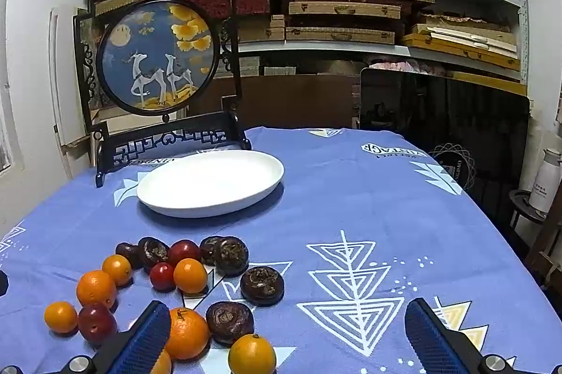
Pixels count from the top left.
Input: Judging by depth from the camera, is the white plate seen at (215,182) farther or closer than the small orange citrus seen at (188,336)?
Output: farther
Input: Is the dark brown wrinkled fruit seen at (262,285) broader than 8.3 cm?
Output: no
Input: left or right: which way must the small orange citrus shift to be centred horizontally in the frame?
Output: right
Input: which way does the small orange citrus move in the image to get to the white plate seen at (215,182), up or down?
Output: up
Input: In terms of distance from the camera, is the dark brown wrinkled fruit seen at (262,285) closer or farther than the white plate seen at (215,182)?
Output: closer
